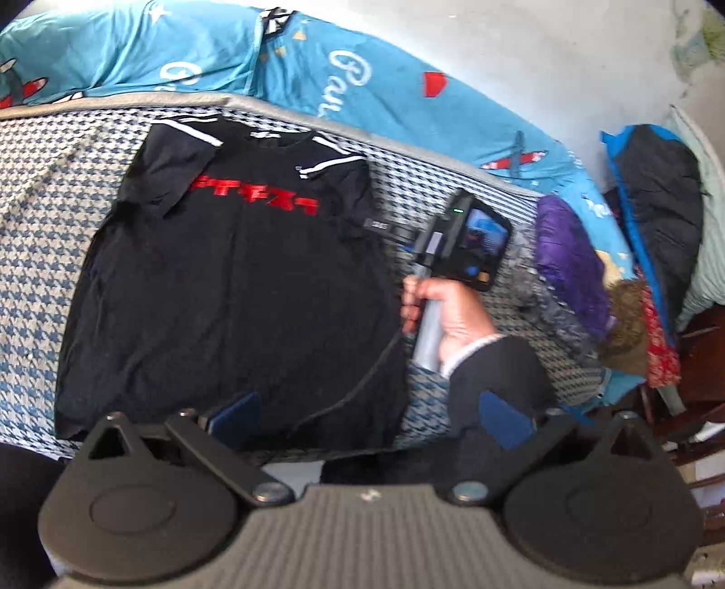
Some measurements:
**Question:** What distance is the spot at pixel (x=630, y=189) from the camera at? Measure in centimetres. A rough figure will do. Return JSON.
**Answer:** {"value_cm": 61}

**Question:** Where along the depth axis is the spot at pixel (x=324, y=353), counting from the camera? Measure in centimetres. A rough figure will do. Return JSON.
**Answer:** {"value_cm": 40}

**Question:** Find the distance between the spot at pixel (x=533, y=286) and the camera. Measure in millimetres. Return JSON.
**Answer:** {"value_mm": 544}

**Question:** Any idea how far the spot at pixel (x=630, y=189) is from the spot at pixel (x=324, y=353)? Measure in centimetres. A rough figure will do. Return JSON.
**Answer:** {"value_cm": 81}

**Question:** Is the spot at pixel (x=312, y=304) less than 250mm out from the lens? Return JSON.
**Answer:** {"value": false}

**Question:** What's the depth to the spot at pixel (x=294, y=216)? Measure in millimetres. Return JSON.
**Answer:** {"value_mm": 450}

